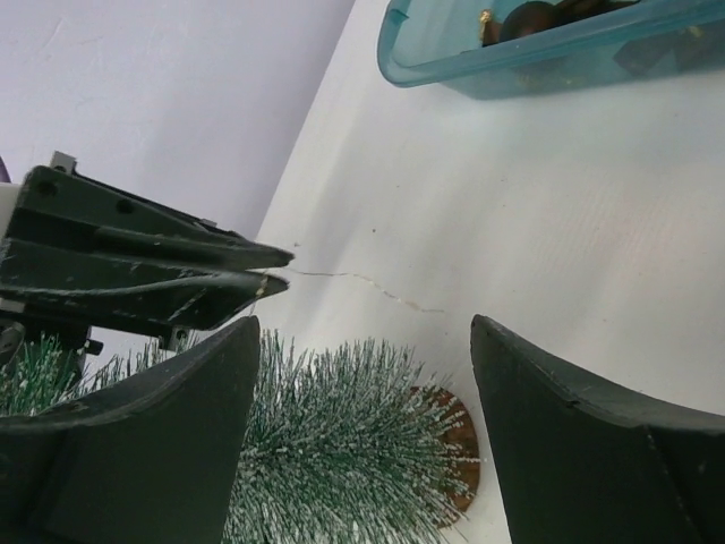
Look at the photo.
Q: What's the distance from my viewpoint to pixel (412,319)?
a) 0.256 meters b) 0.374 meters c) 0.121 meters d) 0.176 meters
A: b
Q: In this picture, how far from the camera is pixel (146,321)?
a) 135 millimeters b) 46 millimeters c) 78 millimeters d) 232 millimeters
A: d
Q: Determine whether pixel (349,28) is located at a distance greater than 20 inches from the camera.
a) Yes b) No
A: a
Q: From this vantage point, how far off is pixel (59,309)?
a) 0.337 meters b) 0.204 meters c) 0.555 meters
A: b
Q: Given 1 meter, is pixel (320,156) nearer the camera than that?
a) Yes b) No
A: a
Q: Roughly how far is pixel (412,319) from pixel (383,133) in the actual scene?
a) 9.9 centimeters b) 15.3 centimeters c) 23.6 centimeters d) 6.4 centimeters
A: c
